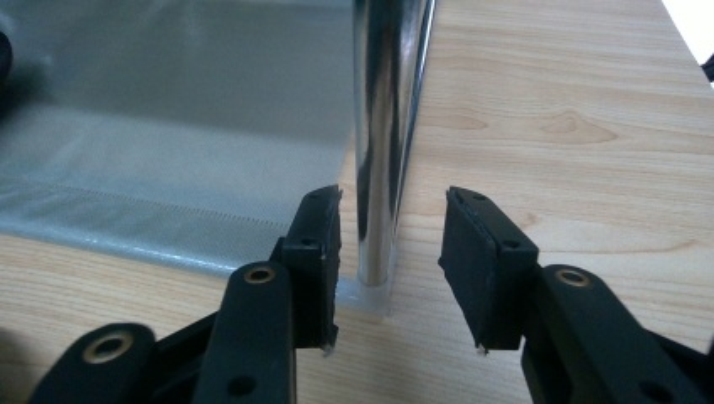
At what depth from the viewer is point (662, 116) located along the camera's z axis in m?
0.20

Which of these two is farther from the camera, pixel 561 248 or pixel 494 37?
pixel 494 37

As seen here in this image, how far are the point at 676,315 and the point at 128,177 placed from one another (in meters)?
0.25

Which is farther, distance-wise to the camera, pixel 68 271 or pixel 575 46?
pixel 575 46

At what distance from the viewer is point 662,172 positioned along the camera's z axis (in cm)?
18.1

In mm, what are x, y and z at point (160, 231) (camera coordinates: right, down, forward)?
(-87, 13, 162)

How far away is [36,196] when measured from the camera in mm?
175

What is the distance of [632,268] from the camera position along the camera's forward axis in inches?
5.96

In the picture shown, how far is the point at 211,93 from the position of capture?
221mm

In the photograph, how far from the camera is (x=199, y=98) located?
0.718ft

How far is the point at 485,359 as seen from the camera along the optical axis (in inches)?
5.18

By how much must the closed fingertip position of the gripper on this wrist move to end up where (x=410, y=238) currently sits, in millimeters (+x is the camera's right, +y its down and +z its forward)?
(15, 10, 49)

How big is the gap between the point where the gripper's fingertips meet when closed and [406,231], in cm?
5.3

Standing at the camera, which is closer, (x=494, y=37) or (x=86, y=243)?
(x=86, y=243)

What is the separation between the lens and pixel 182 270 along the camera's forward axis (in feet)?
0.51

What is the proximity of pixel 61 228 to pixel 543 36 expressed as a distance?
0.31m

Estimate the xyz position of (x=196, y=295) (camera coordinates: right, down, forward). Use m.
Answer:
(-0.065, 0.038, 0.148)

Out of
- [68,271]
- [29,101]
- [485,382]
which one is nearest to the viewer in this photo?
[485,382]

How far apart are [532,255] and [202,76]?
227mm

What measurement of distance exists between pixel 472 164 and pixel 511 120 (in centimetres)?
4.3

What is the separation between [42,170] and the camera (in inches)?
7.37

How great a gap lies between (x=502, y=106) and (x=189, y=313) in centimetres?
19.3

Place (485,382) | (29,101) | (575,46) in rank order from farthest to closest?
(575,46) > (29,101) > (485,382)

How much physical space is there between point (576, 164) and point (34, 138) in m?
0.29

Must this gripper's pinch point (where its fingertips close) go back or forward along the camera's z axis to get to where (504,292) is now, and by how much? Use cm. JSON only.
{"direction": "back", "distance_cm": 3.9}

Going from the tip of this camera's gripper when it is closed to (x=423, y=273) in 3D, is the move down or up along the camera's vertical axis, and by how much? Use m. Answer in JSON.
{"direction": "down", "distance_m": 0.023}

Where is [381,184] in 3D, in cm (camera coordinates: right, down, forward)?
(0.5, -0.3, 7.1)
